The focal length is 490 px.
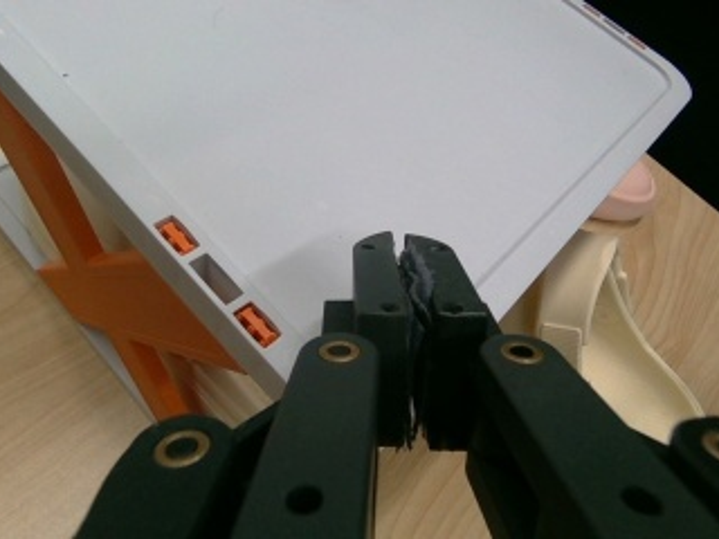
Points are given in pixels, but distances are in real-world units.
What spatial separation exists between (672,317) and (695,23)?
1.371ft

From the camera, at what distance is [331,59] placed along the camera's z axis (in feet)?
0.509

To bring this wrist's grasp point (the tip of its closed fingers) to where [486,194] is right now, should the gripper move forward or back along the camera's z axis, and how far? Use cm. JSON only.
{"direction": "forward", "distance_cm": 3.1}

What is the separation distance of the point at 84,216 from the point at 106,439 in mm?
129

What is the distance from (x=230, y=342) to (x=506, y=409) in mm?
61

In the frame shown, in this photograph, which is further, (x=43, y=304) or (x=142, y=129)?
(x=43, y=304)

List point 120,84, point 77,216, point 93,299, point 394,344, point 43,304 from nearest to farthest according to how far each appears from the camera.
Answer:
point 394,344, point 120,84, point 77,216, point 93,299, point 43,304

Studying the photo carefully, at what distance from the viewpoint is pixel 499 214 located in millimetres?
140

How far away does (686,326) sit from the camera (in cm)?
39.5

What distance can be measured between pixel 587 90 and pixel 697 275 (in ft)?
1.077

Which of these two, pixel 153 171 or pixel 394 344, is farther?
pixel 153 171

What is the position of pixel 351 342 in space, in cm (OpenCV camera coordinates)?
(-0.1, 1.1, 7.3)

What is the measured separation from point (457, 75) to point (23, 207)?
0.809 ft

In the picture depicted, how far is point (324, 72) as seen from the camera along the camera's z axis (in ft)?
0.493

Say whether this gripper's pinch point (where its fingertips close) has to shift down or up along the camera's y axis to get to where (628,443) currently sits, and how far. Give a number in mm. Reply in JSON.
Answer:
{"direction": "down", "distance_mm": 17}

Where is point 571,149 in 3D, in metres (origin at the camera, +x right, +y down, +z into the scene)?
(0.073, -0.041, 0.168)

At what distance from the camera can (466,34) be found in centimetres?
19.0

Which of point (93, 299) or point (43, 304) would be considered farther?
point (43, 304)

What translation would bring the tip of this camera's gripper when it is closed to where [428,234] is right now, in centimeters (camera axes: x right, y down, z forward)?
(1.0, -1.1, 1.6)

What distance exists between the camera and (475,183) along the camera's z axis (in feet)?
0.471

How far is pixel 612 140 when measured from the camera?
180 millimetres

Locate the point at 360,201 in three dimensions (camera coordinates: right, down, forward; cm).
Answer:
(0.0, -1.8, 12.7)

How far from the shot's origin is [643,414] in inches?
12.89

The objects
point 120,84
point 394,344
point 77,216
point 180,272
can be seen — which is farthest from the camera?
point 77,216

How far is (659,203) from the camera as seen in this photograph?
18.96 inches

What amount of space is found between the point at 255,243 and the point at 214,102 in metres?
0.046

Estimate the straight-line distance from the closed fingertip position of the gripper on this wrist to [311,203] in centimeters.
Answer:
2.9
